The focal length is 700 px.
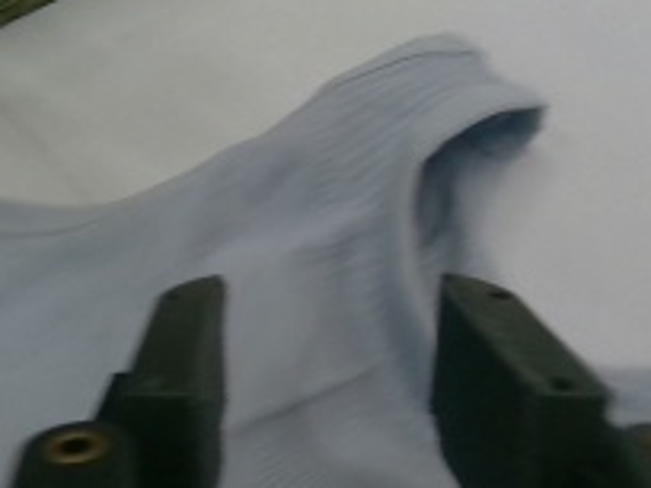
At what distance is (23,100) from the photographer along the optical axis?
293 mm

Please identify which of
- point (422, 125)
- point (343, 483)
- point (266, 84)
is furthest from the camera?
point (266, 84)

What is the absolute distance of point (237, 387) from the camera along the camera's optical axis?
201mm

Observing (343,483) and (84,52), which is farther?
(84,52)

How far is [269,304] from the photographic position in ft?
0.723

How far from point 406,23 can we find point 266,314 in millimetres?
162

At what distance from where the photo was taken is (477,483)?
0.088 metres

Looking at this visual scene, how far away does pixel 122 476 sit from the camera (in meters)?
0.061

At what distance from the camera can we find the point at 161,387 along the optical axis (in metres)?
0.074

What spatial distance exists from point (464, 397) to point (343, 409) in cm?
11.2

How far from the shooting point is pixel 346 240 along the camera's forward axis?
0.746ft

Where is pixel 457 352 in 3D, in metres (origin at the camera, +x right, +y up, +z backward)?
(0.018, -0.015, -0.095)

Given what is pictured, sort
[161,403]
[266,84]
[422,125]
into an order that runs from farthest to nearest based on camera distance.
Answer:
[266,84]
[422,125]
[161,403]

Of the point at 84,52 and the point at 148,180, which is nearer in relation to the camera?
the point at 148,180

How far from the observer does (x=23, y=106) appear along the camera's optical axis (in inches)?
11.41

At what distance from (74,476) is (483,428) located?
49 mm

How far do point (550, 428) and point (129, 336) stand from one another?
0.166 metres

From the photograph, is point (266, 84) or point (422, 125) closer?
point (422, 125)

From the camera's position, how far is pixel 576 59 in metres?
0.295

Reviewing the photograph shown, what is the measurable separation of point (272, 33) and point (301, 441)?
0.636ft

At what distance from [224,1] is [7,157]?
0.129 meters

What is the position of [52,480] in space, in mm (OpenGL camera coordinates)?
(-25, -21, -60)

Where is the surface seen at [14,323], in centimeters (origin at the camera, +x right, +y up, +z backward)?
(-10.3, -2.6, -22.0)
